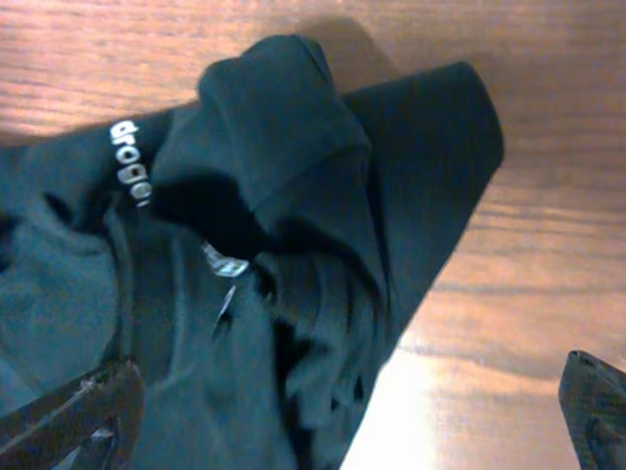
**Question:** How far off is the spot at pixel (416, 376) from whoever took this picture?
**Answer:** 7.5 inches.

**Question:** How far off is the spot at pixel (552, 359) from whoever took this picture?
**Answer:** 7.1 inches.

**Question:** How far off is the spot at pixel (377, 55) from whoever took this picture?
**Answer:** 7.4 inches.

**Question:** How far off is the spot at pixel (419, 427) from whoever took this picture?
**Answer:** 7.6 inches.

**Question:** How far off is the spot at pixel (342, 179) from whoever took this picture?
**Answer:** 6.1 inches.

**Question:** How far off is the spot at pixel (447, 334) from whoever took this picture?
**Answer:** 7.4 inches.

